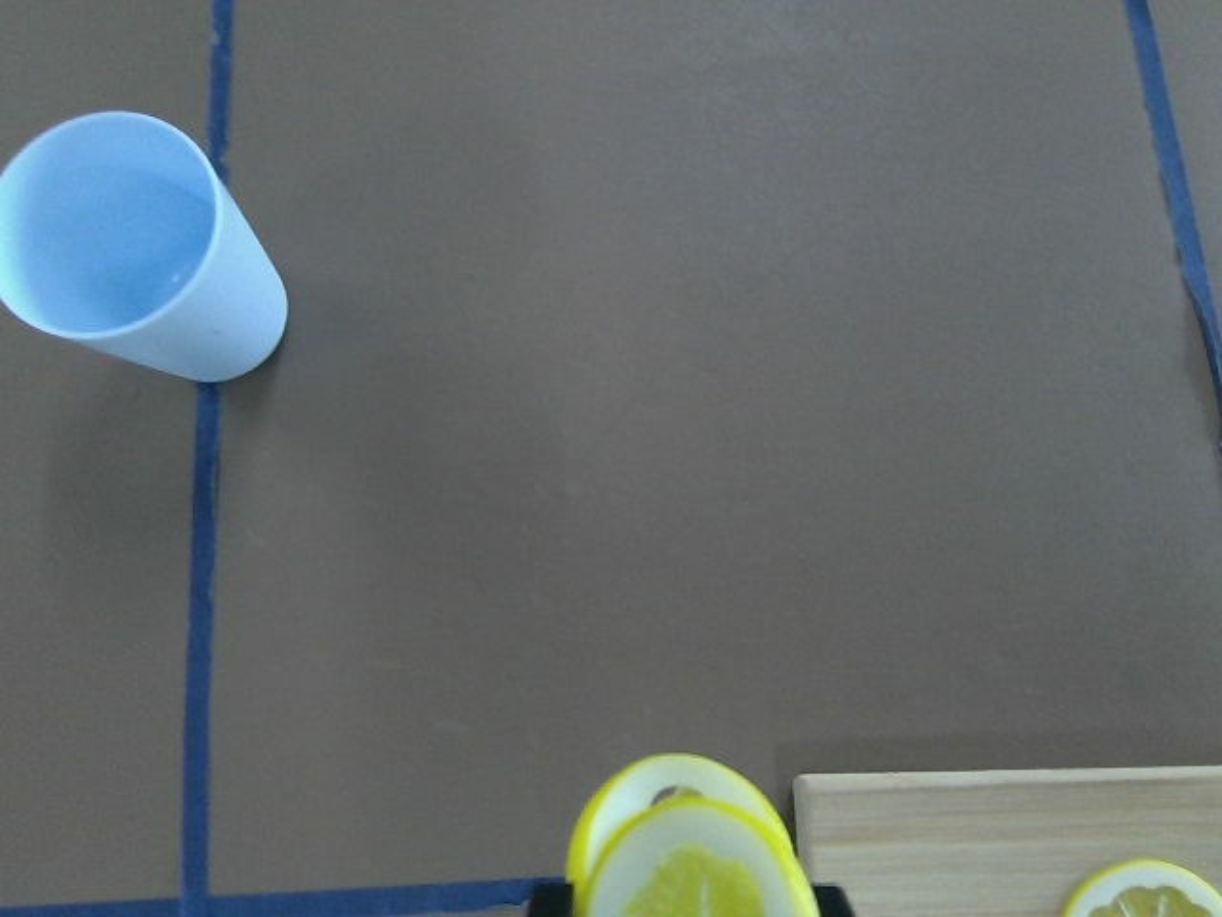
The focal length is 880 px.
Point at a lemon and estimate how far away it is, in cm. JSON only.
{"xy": [690, 858], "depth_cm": 14.4}
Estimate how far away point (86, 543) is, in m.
0.342
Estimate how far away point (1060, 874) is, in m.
0.290
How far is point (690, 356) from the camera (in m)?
0.349
